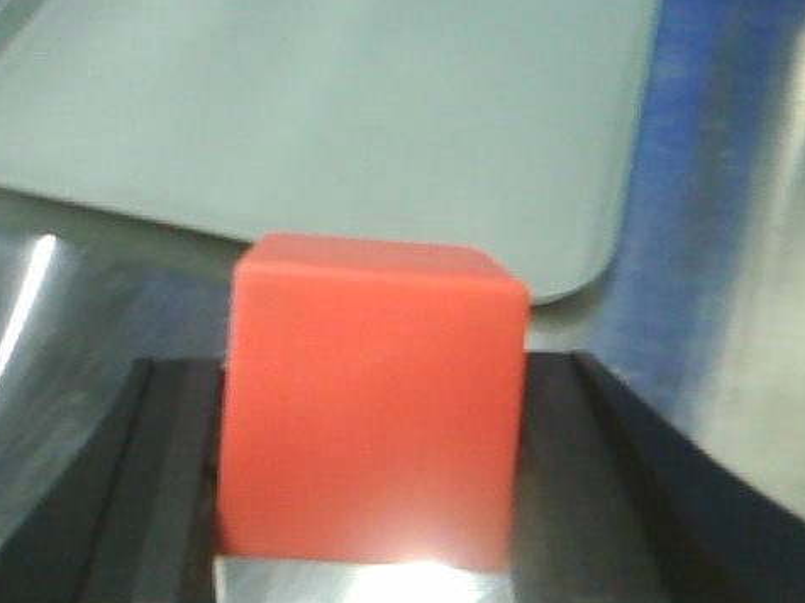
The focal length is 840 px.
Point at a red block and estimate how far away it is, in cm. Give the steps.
Pixel: (377, 358)
Opposite edges: (226, 392), (519, 414)
Apparent size = sqrt((519 - 226)^2 + (414 - 392)^2) = 294 px
Physical size: about 3.2 cm
Distance from the camera = focal length * physical size / apparent size = 840 * 3.2 / 294 = 9.1 cm
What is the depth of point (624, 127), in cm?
36.4
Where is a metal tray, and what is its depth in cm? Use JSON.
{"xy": [229, 61], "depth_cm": 41.9}
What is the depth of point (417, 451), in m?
0.094
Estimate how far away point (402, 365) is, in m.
0.093
